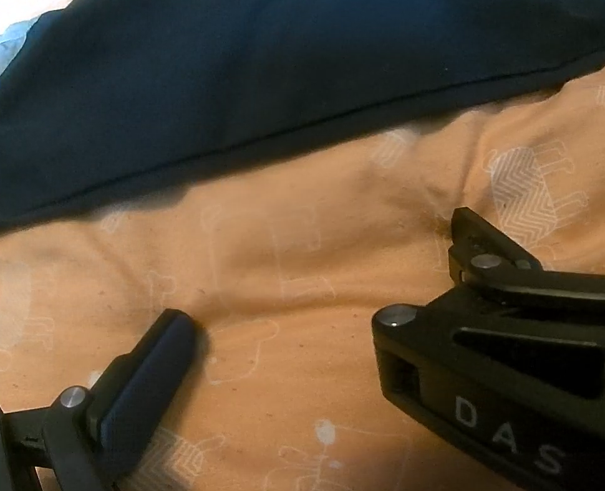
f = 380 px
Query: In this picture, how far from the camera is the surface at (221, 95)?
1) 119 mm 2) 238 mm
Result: 1
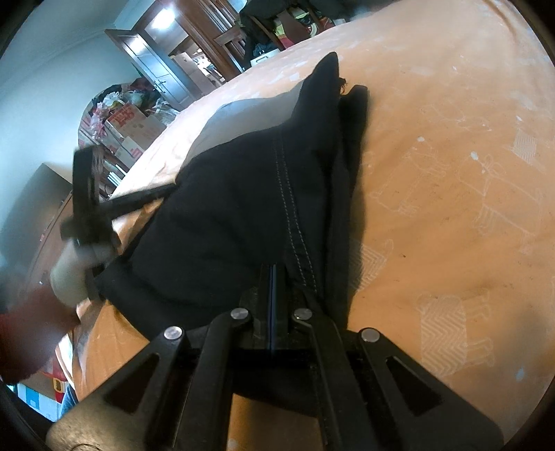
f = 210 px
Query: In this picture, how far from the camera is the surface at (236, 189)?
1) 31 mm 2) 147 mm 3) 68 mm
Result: 2
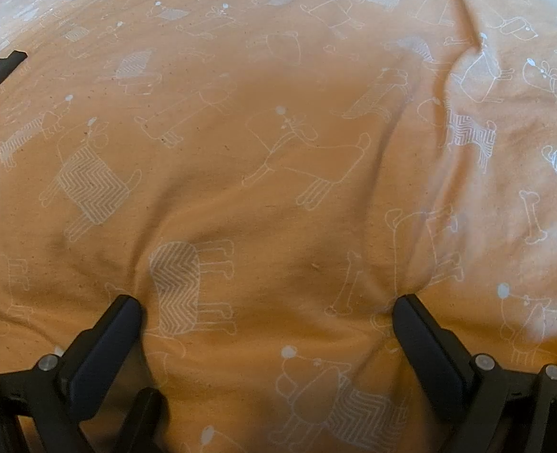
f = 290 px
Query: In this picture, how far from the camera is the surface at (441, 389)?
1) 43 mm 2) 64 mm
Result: 2
